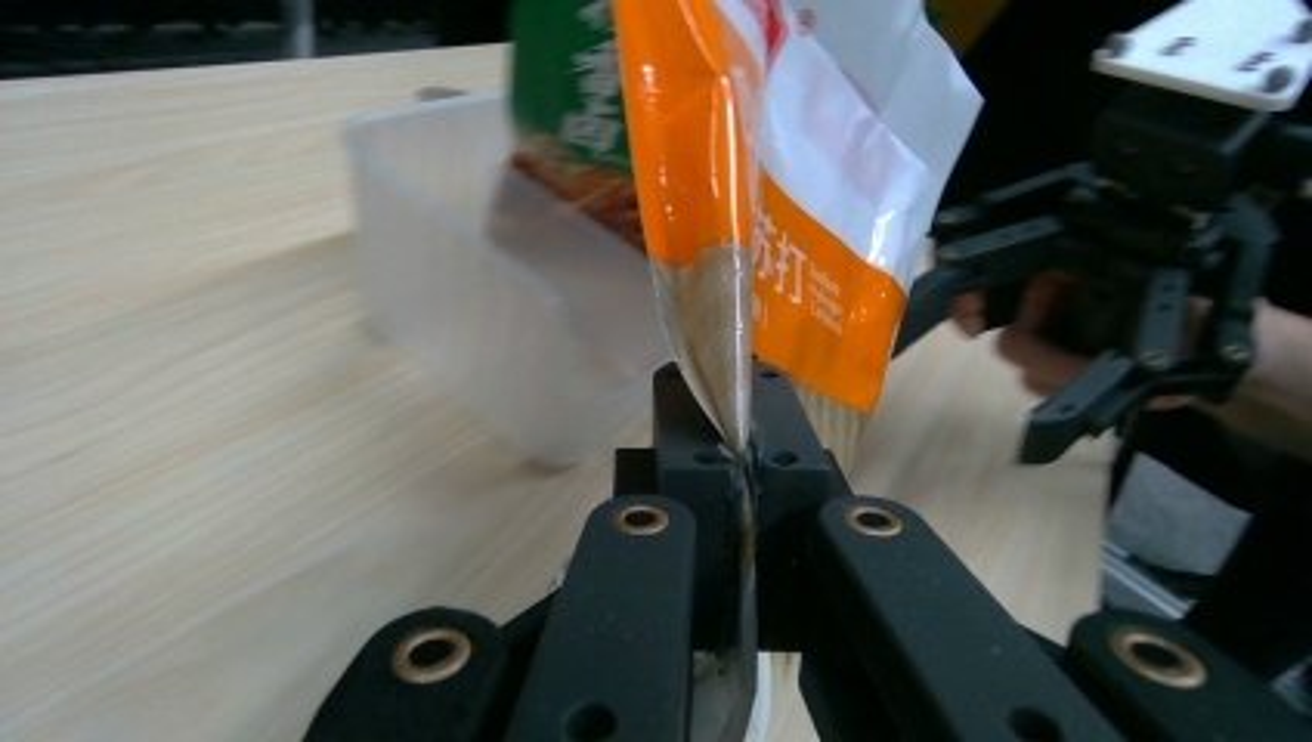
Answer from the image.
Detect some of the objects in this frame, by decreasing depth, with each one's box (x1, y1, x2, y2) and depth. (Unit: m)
green snack package: [511, 0, 644, 247]; 0.271 m
white plastic bin: [347, 93, 668, 464]; 0.221 m

